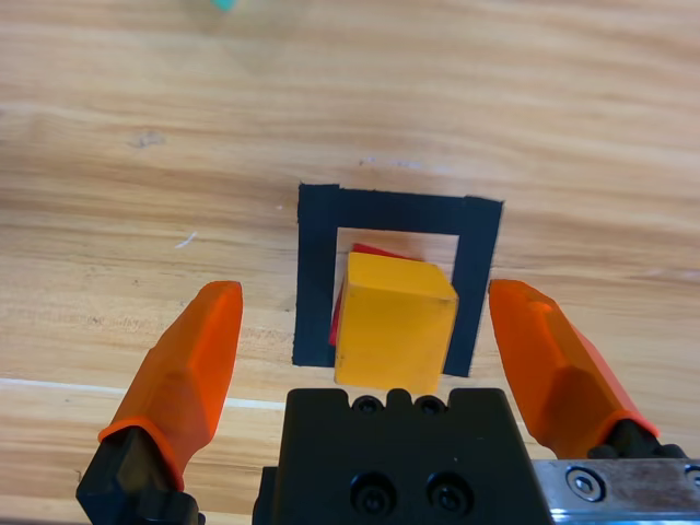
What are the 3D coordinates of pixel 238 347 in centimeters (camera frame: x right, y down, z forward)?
(-6.3, 4.3, 24.5)

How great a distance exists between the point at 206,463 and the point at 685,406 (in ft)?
0.963

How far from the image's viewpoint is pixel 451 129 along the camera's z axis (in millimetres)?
204

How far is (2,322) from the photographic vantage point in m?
0.244

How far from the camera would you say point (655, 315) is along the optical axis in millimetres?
232

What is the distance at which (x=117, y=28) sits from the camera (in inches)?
7.63

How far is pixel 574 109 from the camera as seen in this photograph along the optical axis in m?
0.199

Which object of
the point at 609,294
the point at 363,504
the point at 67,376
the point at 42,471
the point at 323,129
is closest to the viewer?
the point at 363,504

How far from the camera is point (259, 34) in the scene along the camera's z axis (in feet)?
0.633

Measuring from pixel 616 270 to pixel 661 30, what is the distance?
0.112m

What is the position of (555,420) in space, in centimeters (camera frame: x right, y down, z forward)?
(5.2, 3.8, 10.7)

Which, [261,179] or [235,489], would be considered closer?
[261,179]

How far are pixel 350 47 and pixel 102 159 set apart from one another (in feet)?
0.439

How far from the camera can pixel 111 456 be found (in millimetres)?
80

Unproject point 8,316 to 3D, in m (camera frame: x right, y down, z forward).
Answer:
(-0.196, 0.026, 0.243)

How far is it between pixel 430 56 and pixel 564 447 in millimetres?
168

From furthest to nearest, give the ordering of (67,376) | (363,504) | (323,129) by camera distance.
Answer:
(67,376) > (323,129) > (363,504)

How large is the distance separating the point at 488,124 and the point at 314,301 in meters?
0.125

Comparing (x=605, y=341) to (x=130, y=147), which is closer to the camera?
(x=130, y=147)

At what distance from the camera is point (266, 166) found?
0.695 feet

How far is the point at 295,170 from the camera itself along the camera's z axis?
21.2 centimetres
